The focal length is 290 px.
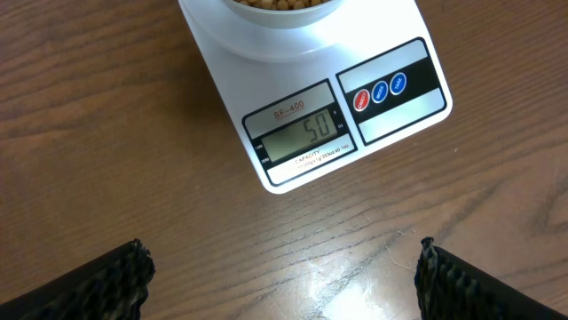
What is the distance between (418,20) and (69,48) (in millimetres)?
261

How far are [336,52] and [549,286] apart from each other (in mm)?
247

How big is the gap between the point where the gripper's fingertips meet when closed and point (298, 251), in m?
0.134

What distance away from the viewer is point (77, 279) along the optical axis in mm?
68

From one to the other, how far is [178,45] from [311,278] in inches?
8.15

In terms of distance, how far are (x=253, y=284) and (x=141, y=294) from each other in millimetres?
139

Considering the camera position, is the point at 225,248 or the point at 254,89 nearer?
the point at 254,89

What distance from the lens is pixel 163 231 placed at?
222 mm

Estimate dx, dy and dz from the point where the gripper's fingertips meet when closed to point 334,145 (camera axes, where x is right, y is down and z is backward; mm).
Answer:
(35, -45, -112)

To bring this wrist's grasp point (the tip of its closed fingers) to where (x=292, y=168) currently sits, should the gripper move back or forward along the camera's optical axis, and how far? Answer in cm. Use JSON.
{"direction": "forward", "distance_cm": 11.2}

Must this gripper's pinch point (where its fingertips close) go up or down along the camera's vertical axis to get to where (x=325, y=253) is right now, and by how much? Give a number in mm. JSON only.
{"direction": "down", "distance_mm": 39}

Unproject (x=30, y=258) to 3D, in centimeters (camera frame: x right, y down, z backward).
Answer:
(-19.9, 7.6, -22.2)

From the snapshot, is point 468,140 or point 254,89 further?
point 468,140

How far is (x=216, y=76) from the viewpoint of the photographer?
0.648 feet

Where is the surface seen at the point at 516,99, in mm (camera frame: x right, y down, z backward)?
(180, -48, -224)

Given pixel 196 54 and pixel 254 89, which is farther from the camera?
pixel 196 54

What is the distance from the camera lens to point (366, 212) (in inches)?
8.80

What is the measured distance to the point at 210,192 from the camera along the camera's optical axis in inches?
8.76

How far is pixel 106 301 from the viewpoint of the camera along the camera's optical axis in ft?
0.262

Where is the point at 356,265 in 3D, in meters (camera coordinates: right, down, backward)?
(0.054, 0.082, -0.224)

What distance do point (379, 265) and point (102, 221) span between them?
0.715 feet

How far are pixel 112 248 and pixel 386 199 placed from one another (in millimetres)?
216

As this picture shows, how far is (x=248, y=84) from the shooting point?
0.199m

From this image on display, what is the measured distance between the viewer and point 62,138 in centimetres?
22.1

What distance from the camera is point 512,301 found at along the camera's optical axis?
6.2 cm
